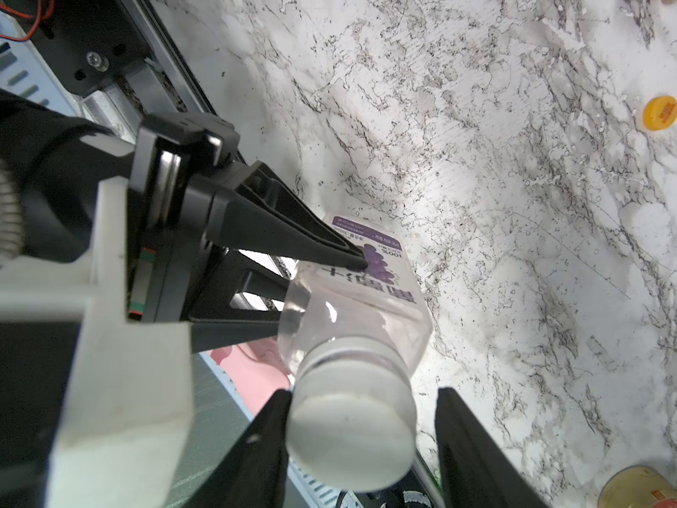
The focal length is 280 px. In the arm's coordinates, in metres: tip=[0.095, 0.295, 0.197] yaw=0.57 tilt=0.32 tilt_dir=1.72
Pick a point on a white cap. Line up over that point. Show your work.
White cap: at (352, 409)
Where the gripper would land: (370, 408)
Gap right in the image ≈ -0.007 m
Gap up in the image ≈ 0.009 m
Image right, in the arm's axes = (cos(yaw), sin(yaw)) = (cos(0.57), sin(0.57)) = (0.842, 0.540)
Image up, in the arm's axes = (-sin(yaw), cos(yaw)) = (-0.540, 0.842)
Move = gap right * image right + gap up * image up = -0.007 * (0.842, 0.540) + 0.009 * (-0.540, 0.842) = (-0.011, 0.004) m
Target = tip + move = (0.095, 0.295) + (-0.011, 0.004) = (0.084, 0.299) m
Length of the move = sqrt((-0.011)^2 + 0.004^2) = 0.012 m
Lined up to begin with (within 0.02 m)? 0.012 < 0.02, so yes
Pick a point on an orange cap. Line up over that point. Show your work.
Orange cap: at (660, 115)
Where the gripper would land: (370, 408)
Gap right in the image ≈ 0.308 m
Gap up in the image ≈ 0.136 m
Image right, in the arm's axes = (cos(yaw), sin(yaw)) = (cos(0.57), sin(0.57)) = (0.842, 0.540)
Image up, in the arm's axes = (-sin(yaw), cos(yaw)) = (-0.540, 0.842)
Move = gap right * image right + gap up * image up = 0.308 * (0.842, 0.540) + 0.136 * (-0.540, 0.842) = (0.186, 0.281) m
Target = tip + move = (0.095, 0.295) + (0.186, 0.281) = (0.281, 0.576) m
Length of the move = sqrt(0.186^2 + 0.281^2) = 0.337 m
Lined up to begin with (within 0.02 m)? 0.337 >= 0.02, so no
